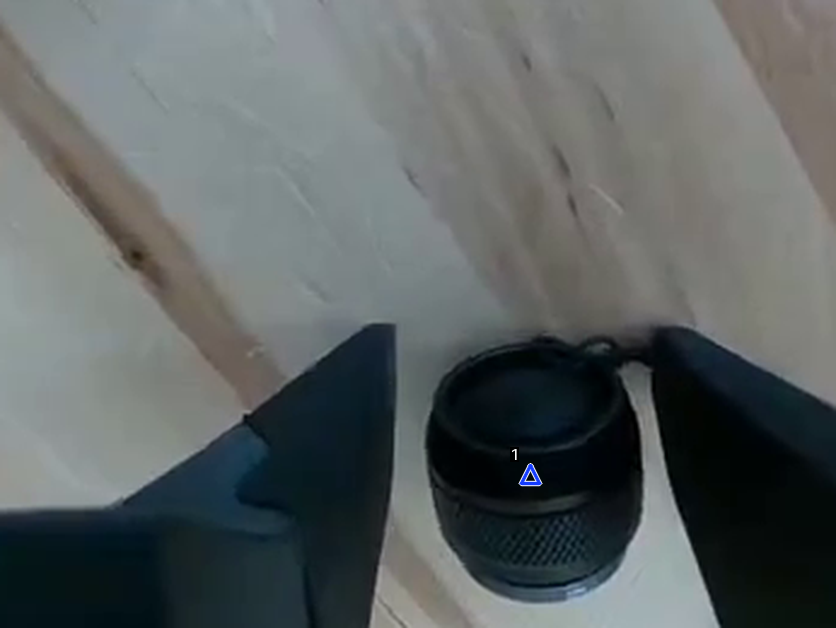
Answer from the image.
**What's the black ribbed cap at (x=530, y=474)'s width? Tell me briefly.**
3.0 centimeters or so.

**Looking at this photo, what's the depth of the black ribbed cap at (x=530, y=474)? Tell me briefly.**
Roughly 10.5 centimeters.

